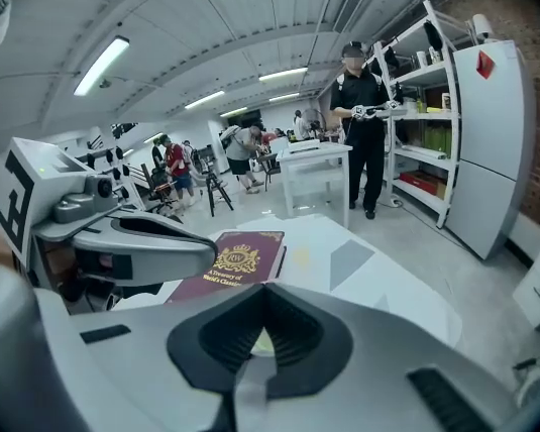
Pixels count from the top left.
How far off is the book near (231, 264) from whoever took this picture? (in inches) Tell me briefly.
The book near (231, 264) is at a depth of 9.8 in.
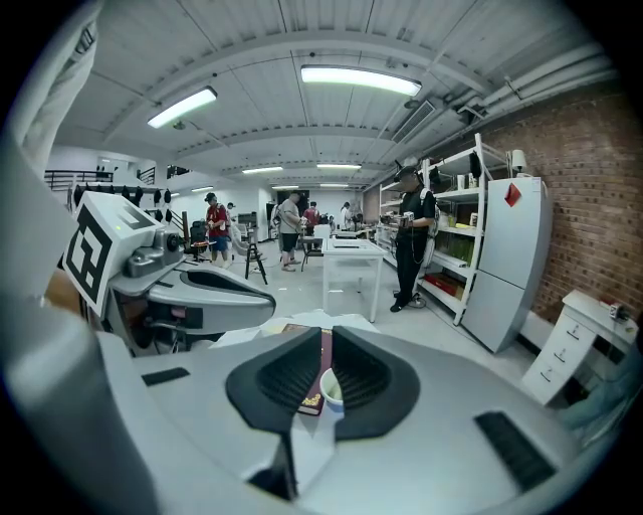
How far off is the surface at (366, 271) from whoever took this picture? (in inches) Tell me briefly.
The surface at (366, 271) is at a depth of 55.6 in.
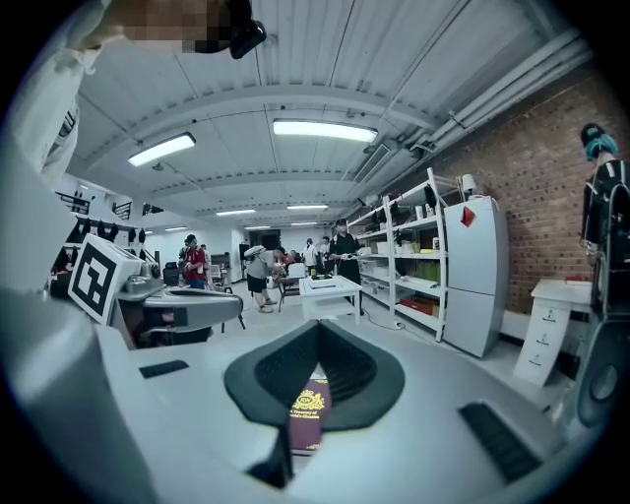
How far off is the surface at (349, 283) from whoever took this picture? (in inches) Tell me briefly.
The surface at (349, 283) is at a depth of 62.0 in.
